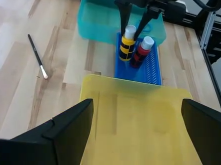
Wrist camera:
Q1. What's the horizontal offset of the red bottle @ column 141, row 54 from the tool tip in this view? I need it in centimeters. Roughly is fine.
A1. 3 to the right

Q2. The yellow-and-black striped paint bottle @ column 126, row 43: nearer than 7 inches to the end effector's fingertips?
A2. No.

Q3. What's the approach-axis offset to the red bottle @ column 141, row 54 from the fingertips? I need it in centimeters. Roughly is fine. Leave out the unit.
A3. 30

